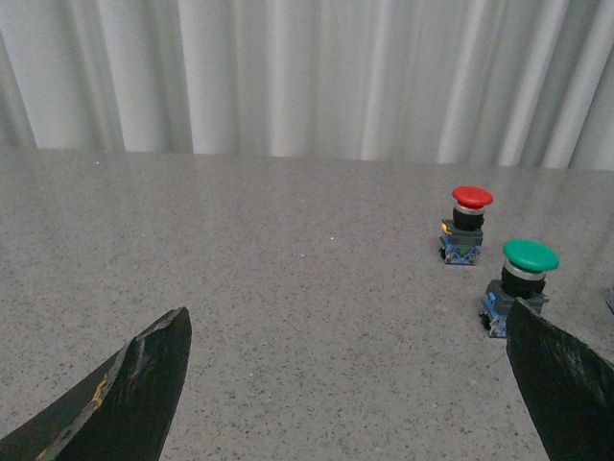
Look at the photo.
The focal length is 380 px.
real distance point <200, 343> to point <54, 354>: 10.6 cm
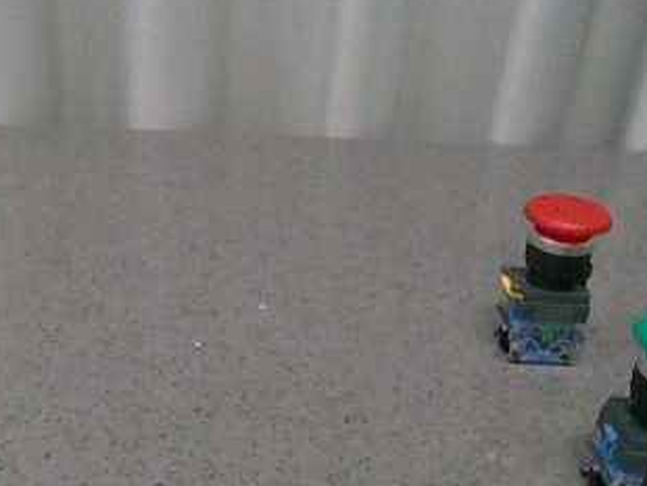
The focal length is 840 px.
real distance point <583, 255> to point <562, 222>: 1.9 cm
